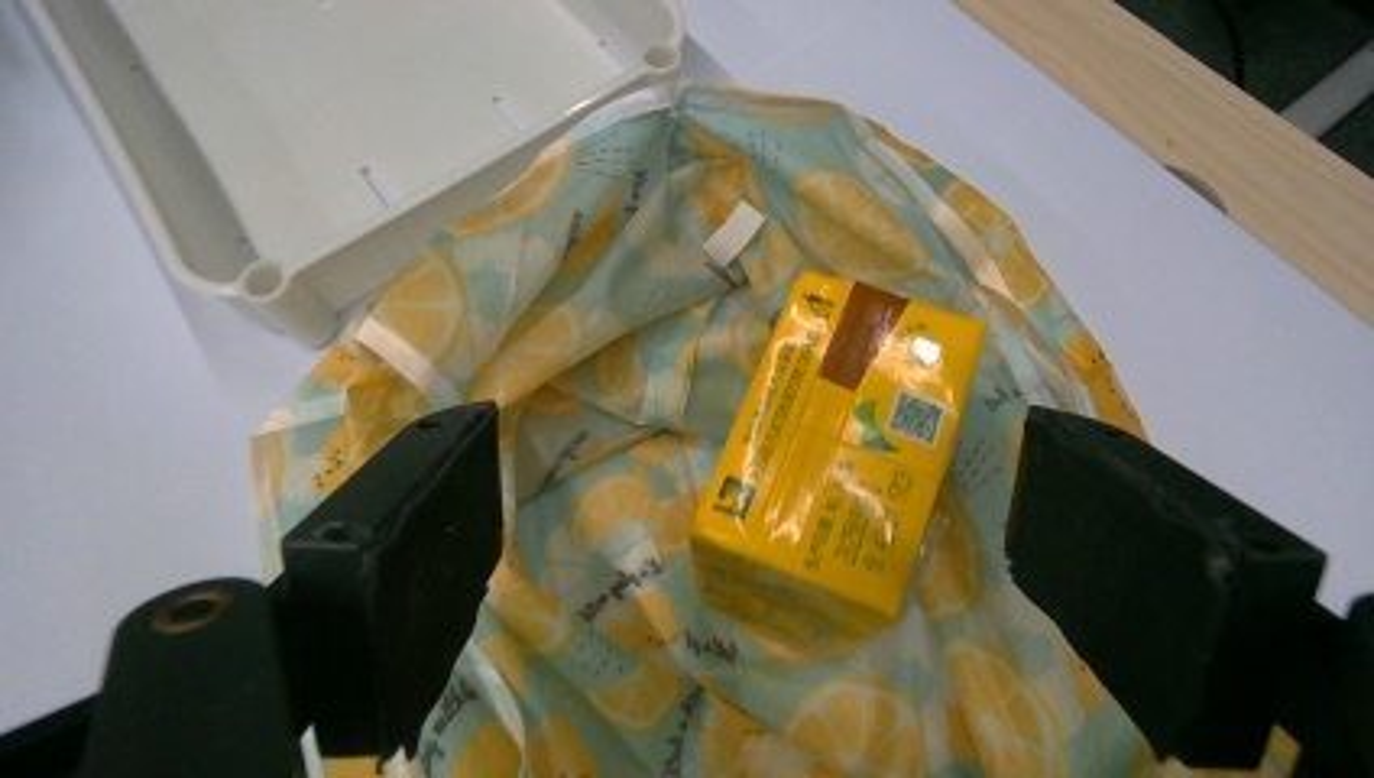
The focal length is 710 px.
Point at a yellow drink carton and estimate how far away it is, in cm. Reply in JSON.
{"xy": [818, 497], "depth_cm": 12.9}
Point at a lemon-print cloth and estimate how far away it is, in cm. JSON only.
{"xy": [565, 312], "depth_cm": 21.1}
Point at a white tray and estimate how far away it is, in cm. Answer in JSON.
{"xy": [312, 121], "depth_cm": 30.5}
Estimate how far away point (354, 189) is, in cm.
28.9
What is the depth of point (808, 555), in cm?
12.5
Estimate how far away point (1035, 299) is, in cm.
23.3
